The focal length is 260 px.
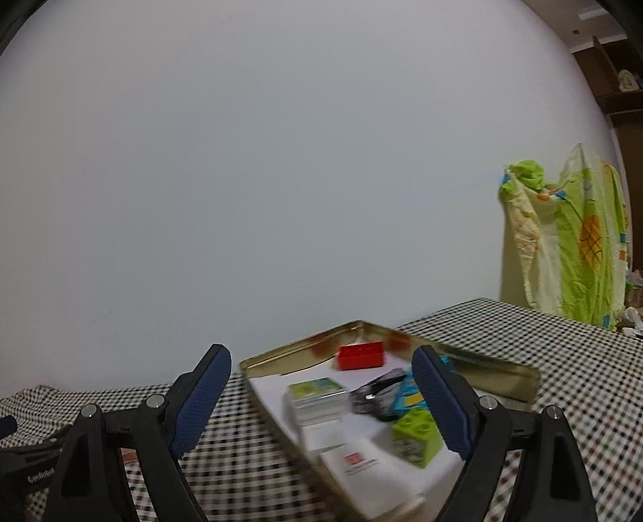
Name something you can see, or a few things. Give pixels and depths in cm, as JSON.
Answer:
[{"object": "gold tin tray", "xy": [493, 369], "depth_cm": 18.8}, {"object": "red brick", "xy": [361, 355], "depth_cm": 31.2}, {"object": "white card", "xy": [366, 467], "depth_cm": 12.8}, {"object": "green brick", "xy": [417, 436], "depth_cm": 13.5}, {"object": "card deck", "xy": [317, 398], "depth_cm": 21.2}]

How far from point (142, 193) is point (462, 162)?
59.4 centimetres

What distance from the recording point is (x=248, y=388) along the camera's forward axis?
0.846ft

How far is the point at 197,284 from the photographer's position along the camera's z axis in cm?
35.7

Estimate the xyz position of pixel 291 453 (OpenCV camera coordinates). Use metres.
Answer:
(-0.025, 0.163, 0.175)

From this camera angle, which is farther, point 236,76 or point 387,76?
point 387,76

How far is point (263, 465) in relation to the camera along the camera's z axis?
171mm

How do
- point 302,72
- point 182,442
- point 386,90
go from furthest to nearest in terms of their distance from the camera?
point 386,90 > point 302,72 > point 182,442

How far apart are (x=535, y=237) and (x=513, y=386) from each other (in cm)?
44.2

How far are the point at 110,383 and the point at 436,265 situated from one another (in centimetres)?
65.6

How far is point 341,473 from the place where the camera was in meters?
0.126

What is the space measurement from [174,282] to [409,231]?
39.9 cm

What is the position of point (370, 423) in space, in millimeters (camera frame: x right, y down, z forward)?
(45, 147, 200)

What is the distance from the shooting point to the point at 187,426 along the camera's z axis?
63 mm

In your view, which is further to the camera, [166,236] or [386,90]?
[386,90]

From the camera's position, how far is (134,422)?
0.054 meters

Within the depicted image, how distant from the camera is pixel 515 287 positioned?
51.1 centimetres

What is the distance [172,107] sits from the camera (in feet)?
1.014
